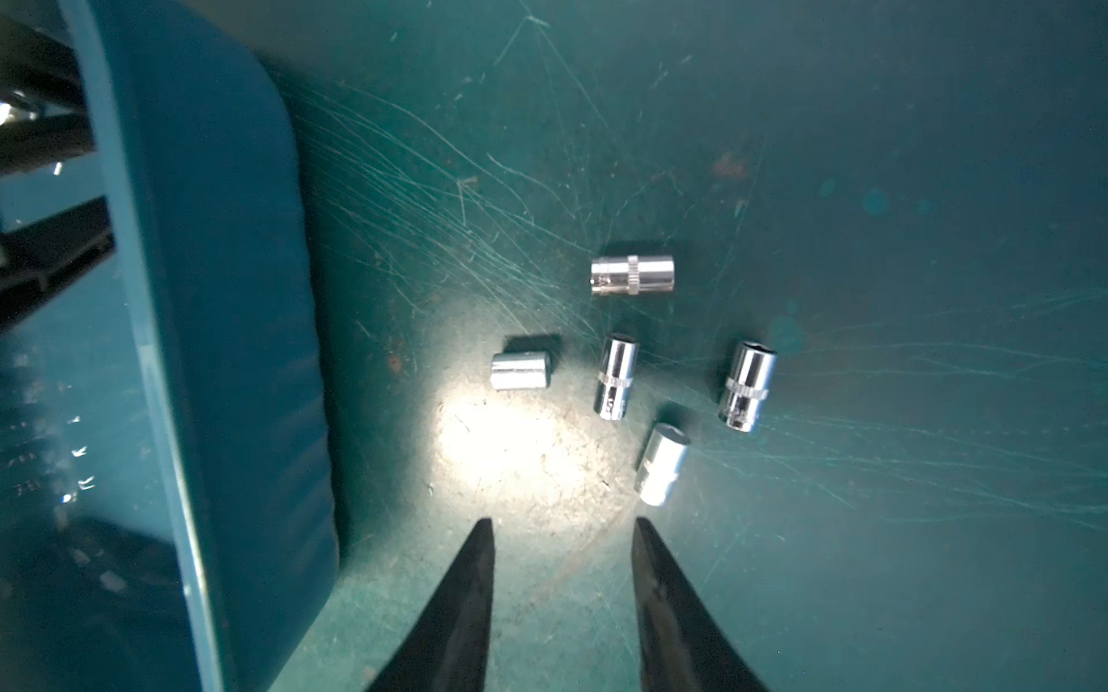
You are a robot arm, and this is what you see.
Okay, and how long is the small shiny steel socket at (x=752, y=366) in inches? Digits only.
1.1
What is the distance between the camera and the small shiny steel socket at (x=752, y=366) in inches? Digits only.
4.9
